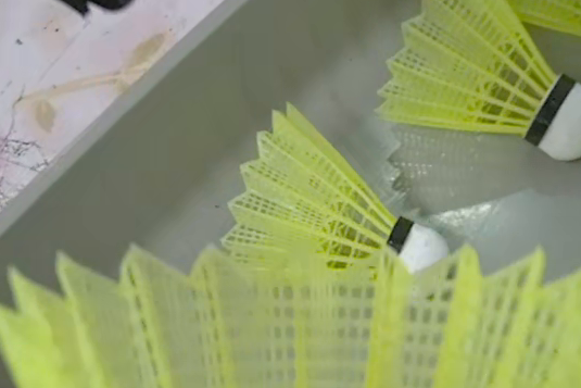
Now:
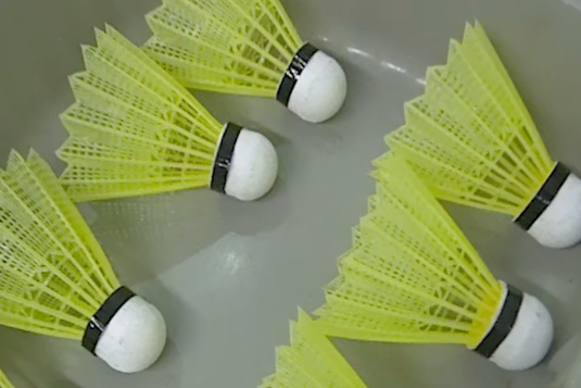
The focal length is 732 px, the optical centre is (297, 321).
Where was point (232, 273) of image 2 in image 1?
[537, 225]
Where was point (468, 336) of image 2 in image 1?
out of view
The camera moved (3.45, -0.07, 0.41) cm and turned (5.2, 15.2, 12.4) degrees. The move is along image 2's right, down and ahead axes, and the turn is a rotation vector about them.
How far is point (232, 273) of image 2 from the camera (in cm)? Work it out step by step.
Same point in image 1: (537, 225)
Lens distortion: small, but non-square pixels can throw off triangulation
Depth by eye ≈ 28.9 cm
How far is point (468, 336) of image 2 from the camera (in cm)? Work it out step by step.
Same point in image 1: out of view, so can't triangulate
Depth by eye ≈ 24.7 cm
